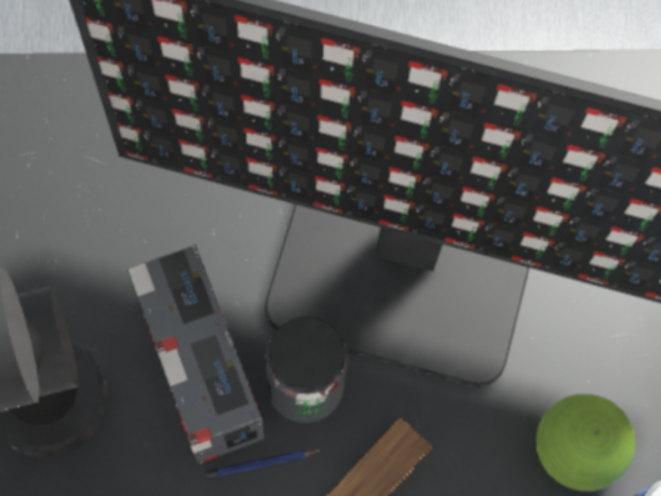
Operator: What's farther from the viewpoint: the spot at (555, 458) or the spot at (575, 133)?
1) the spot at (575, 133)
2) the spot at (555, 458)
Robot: 2
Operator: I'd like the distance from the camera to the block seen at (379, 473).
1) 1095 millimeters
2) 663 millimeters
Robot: 1
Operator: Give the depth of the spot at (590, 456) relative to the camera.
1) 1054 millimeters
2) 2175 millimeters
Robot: 1
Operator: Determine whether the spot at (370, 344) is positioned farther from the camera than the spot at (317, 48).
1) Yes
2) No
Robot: 1
